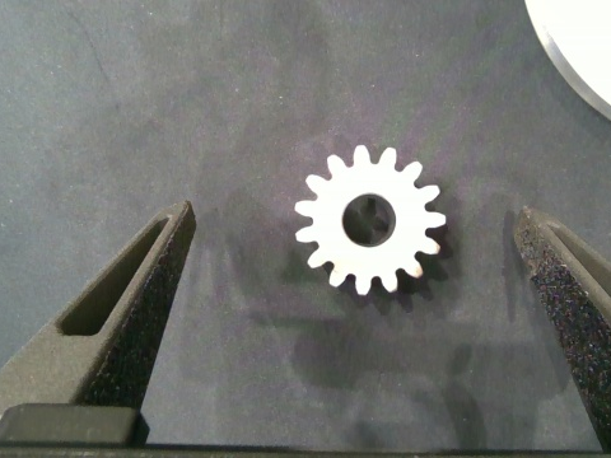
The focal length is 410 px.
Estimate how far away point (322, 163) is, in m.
0.15
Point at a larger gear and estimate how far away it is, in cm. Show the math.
Location: (367, 178)
Edge pixels: (314, 222), (445, 216)
Apparent span = sqrt((445 - 314)^2 + (222 - 216)^2) = 131 px
Real span: about 3.8 cm
Distance = focal length * real span / apparent span = 410 * 3.8 / 131 = 11.9 cm
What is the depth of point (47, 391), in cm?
6.5
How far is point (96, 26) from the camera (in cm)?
15.1
